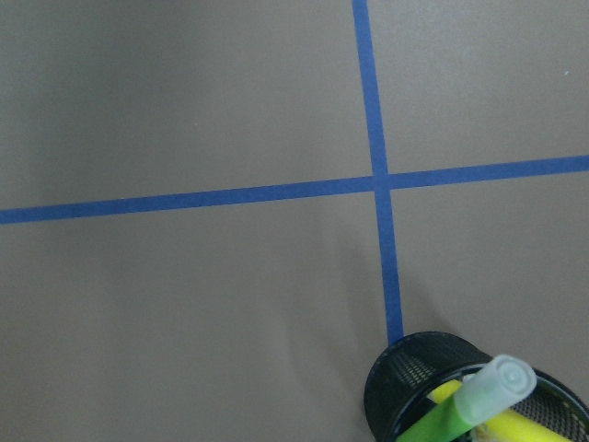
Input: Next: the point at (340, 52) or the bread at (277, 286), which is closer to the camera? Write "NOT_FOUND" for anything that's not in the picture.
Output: NOT_FOUND
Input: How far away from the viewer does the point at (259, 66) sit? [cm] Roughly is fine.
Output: 29
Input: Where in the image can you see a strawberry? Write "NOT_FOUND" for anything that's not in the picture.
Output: NOT_FOUND
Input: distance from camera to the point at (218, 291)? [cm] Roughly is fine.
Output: 28
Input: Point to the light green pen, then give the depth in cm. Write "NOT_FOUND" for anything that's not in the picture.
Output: (464, 405), 17 cm
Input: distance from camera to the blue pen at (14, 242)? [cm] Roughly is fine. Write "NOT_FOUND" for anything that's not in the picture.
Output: NOT_FOUND
